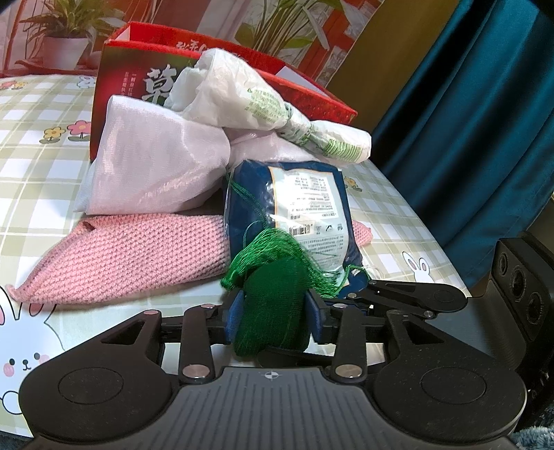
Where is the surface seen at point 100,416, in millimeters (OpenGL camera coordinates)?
(-37, -41, -35)

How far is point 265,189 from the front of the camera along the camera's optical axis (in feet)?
0.585

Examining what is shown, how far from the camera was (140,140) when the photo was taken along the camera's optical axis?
0.446ft

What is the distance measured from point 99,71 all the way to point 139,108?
0.282 feet

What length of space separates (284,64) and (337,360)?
0.487 metres

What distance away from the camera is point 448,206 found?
541 mm

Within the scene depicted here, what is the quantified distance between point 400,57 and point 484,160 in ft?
1.368

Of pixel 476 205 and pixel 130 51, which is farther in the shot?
pixel 476 205

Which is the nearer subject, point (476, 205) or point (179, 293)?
point (179, 293)

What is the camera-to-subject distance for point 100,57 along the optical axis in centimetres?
13.6

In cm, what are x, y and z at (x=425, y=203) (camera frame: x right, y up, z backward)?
(41.0, 7.4, -59.4)

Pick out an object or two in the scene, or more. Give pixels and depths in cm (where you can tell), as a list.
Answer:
- pale pink mesh cloth (155, 166)
- checked tablecloth (34, 173)
- blue packet (297, 215): 18.4 cm
- teal curtain (467, 121): 45.1 cm
- pink knitted cloth (138, 253): 15.2 cm
- tassel (273, 305): 12.8 cm

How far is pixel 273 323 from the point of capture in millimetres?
128

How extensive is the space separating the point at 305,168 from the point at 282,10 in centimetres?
51.2

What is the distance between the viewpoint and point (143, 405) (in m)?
0.042

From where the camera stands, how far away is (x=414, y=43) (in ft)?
1.810

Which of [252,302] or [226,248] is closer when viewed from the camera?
[252,302]

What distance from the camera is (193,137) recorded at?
0.159 m
